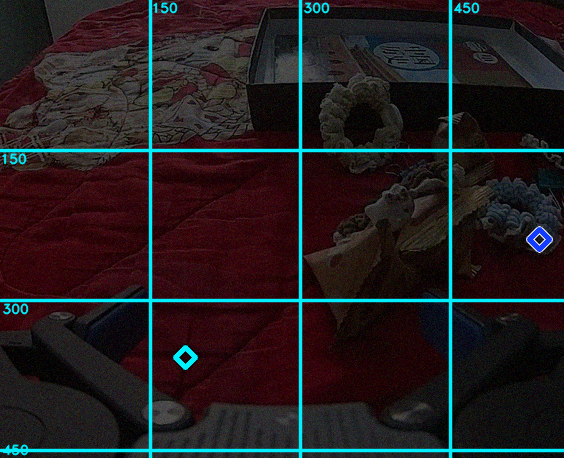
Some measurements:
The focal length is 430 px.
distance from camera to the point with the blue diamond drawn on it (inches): 8.0
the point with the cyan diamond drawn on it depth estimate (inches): 7.4
